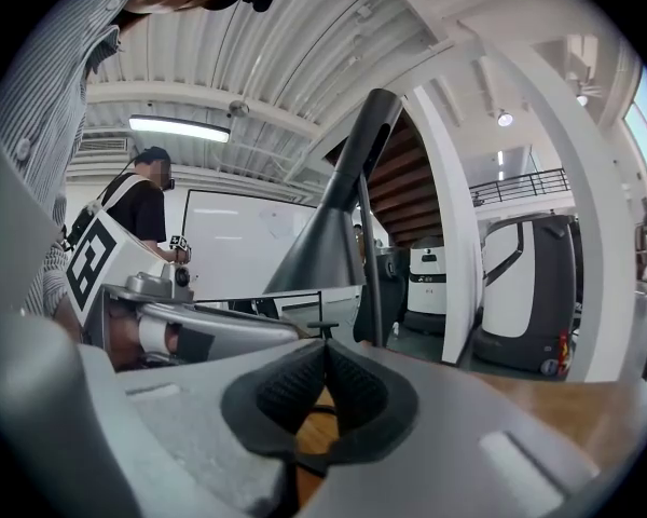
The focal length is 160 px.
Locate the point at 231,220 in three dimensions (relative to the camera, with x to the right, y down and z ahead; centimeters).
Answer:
(-75.0, -31.1, 120.8)

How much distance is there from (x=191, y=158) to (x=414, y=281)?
372.4 cm

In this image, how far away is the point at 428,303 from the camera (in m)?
1.529

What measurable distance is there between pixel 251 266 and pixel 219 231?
37.8cm

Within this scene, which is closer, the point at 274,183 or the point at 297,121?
the point at 297,121

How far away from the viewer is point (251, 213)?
130.4cm

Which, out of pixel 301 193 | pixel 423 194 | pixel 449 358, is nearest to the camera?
pixel 449 358

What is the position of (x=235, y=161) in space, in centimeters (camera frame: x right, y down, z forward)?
(-148.7, -164.4, 232.2)

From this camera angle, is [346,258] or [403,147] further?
[403,147]

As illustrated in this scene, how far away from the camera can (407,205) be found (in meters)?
2.416

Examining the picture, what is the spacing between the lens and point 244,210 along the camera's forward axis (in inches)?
49.97

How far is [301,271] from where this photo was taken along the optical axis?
174 millimetres

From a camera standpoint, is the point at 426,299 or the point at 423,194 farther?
the point at 423,194

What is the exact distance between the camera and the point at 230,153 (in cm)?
211.4

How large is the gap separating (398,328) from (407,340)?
27.2cm

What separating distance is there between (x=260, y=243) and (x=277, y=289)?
1.253 meters

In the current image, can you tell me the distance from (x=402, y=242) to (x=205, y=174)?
380.9 centimetres

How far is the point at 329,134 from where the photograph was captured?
164.8 cm

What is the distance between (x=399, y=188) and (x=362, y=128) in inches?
96.04

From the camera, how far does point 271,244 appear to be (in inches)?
54.30

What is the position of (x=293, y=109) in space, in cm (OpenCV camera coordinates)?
(-35.8, -175.9, 150.6)

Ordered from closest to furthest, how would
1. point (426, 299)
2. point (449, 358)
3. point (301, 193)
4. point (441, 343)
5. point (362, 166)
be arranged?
1. point (362, 166)
2. point (449, 358)
3. point (441, 343)
4. point (426, 299)
5. point (301, 193)

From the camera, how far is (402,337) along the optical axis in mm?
1544
